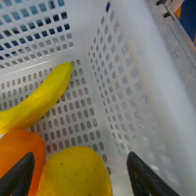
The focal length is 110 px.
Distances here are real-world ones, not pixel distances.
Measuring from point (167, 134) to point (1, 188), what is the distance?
0.335ft

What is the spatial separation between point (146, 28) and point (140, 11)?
0.043 feet

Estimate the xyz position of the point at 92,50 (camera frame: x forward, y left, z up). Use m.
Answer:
(0.143, 0.008, 0.059)

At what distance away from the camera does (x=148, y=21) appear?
0.083 m

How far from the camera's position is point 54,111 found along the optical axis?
16.3 cm

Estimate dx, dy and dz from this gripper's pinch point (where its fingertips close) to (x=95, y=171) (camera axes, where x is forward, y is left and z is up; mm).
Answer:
(4, -14, -12)

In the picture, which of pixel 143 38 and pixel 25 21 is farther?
pixel 25 21

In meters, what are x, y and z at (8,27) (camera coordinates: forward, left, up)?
(0.111, 0.105, 0.077)

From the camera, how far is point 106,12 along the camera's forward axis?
0.098m

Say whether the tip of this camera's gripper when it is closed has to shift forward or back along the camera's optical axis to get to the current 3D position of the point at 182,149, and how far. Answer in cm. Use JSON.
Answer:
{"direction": "back", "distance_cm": 2.0}

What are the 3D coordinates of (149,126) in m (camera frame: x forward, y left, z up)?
(0.092, -0.038, -0.021)

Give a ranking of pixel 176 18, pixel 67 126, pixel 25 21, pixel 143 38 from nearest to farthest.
pixel 143 38, pixel 25 21, pixel 67 126, pixel 176 18

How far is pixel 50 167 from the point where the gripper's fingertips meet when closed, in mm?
29

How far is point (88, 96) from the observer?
17.1 cm

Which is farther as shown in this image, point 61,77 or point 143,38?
point 61,77

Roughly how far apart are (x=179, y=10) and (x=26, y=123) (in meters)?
0.360

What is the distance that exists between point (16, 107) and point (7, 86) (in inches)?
2.50

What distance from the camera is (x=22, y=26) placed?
0.392 feet

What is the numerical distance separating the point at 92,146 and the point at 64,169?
0.235 feet

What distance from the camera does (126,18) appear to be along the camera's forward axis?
0.084 metres

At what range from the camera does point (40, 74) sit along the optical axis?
0.559ft

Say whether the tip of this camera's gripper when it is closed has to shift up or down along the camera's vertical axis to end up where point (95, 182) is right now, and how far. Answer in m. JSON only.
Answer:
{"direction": "down", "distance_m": 0.018}

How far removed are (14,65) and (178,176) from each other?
224mm

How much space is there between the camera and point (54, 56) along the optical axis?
173 millimetres

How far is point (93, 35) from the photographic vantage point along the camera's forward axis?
131 millimetres

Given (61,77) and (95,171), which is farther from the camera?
(61,77)

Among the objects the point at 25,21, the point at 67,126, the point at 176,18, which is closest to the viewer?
the point at 25,21
